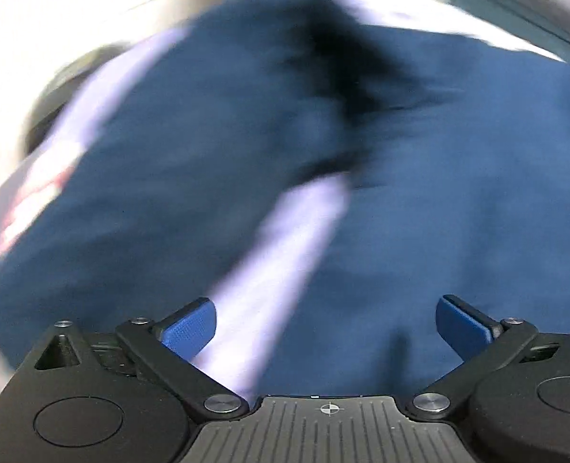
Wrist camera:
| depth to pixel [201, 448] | 2.0 in. |
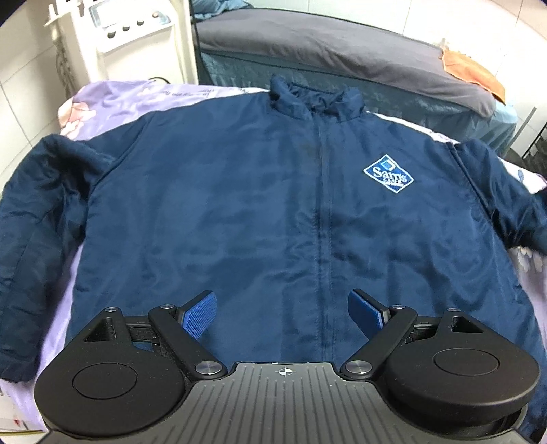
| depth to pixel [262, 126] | 12.9 in. |
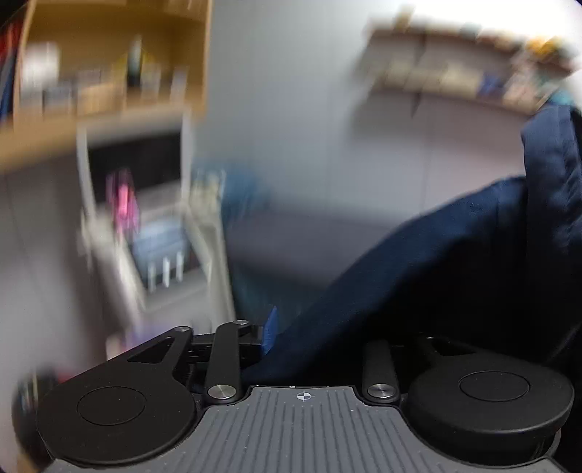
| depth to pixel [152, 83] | 23.9 in. |
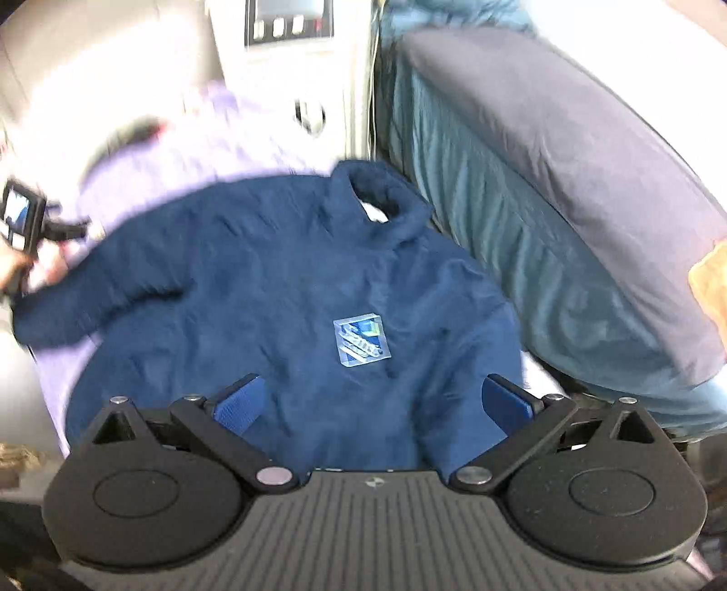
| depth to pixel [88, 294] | 14.3 in. |
